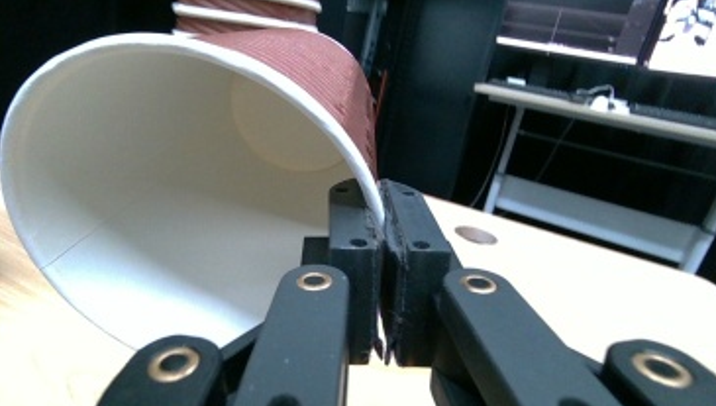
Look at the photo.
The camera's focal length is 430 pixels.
Q: Report the depth value at pixel (505, 357). Measure in centimetres.
A: 5.6 centimeters.
Q: Report the depth value at pixel (403, 389). Measure in centimetres.
A: 25.1 centimeters.
Q: Report the depth value at pixel (344, 297). Measure in centimetres.
A: 6.8 centimeters.
Q: Report the depth value at pixel (644, 185). Measure in centimetres.
A: 171.5 centimeters.
Q: Report the depth value at pixel (581, 171). Measure in centimetres.
A: 181.1 centimeters.
